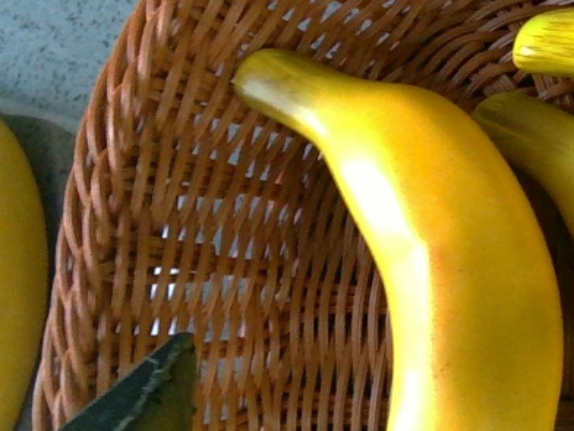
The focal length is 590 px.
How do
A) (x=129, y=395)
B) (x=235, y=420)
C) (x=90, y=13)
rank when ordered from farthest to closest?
(x=90, y=13) > (x=235, y=420) > (x=129, y=395)

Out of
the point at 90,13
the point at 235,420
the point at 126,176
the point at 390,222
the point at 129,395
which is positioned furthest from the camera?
the point at 90,13

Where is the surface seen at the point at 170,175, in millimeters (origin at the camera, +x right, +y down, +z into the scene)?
(-30, -10, 155)

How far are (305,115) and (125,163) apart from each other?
0.150 feet

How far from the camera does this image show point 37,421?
0.151m

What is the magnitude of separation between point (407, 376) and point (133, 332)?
0.076 m

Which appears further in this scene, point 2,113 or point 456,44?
point 2,113

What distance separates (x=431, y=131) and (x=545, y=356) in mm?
52

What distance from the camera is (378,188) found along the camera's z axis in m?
0.123

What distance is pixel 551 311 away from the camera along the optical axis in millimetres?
111

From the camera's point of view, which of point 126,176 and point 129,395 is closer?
point 129,395

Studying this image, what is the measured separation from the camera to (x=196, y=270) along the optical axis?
164 mm

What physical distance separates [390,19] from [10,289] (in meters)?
0.164

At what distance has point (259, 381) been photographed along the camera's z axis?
6.95 inches

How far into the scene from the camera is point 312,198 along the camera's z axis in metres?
0.176

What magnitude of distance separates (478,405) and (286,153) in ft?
0.299

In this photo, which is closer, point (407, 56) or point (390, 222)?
point (390, 222)

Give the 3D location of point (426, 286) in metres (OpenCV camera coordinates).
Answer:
(0.028, 0.014, 0.114)

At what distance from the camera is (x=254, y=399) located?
0.176 m

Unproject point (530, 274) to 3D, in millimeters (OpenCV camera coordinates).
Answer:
(48, 12, 111)

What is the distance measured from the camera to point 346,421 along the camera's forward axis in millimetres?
169

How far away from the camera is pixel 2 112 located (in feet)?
0.868

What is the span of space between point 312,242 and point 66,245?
0.221 feet
